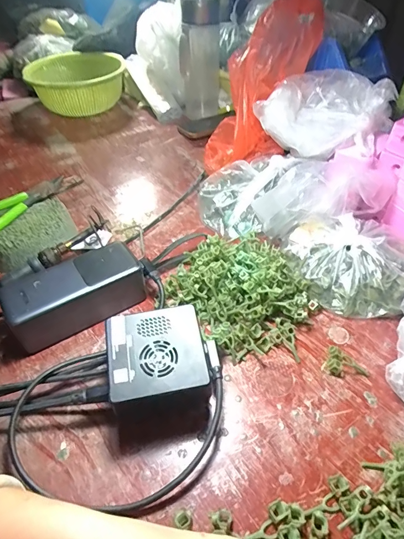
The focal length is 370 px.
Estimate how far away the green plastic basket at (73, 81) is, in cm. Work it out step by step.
Endpoints: (22, 77), (123, 77)
Physical size ≈ 20.0 cm
Apparent size = 123 - 22 = 101 px
Depth = focal length * physical size / apparent size = 370 * 20.0 / 101 = 73.3 cm
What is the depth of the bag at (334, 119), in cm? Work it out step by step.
Endpoints: (270, 137), (391, 80)
Physical size ≈ 16.6 cm
Apparent size = sqrt((391 - 270)^2 + (137 - 80)^2) = 134 px
Depth = focal length * physical size / apparent size = 370 * 16.6 / 134 = 45.8 cm
